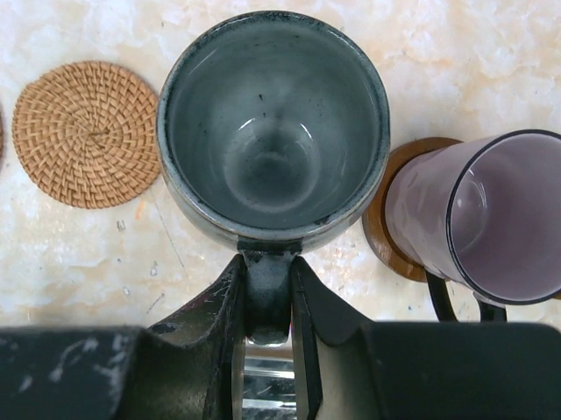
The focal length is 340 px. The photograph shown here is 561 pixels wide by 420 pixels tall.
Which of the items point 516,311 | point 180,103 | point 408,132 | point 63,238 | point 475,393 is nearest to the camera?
point 475,393

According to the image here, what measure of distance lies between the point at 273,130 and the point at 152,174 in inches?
4.73

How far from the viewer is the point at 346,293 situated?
0.861ft

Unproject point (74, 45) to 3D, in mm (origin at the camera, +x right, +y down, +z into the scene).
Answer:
(-136, -111, 225)

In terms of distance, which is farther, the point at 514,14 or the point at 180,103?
the point at 514,14

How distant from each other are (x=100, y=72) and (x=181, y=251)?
0.431 feet

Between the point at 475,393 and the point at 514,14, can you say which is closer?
the point at 475,393

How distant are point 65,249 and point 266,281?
0.607ft

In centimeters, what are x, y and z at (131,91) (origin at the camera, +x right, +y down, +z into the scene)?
(-10.0, -8.1, 22.7)

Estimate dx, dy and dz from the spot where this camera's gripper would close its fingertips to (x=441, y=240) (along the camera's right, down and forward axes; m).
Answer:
(0.084, -0.006, 0.023)

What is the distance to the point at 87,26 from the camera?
225mm

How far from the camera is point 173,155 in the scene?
110mm

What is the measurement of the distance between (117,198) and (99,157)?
0.029 metres

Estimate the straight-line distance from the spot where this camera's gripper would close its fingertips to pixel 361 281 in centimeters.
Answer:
13.6

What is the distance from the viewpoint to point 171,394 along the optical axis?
3.8 cm

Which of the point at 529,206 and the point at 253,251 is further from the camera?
the point at 529,206

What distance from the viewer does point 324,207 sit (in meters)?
0.130

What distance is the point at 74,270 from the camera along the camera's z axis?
238mm

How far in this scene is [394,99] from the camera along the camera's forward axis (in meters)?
0.254

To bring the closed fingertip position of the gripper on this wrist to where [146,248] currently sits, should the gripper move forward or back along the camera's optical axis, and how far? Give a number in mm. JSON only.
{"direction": "forward", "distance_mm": 93}

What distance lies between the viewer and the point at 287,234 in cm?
11.0

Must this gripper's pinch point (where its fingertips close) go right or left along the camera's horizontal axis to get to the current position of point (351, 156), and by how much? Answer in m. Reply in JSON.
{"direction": "right", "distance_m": 0.032}

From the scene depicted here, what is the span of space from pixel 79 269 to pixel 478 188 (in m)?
0.291

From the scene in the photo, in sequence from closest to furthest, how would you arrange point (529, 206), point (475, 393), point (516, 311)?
1. point (475, 393)
2. point (529, 206)
3. point (516, 311)

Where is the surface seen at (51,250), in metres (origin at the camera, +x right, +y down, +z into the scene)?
(-0.158, 0.026, 0.235)

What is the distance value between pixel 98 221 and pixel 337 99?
187 millimetres

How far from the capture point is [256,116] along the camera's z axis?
14.6cm
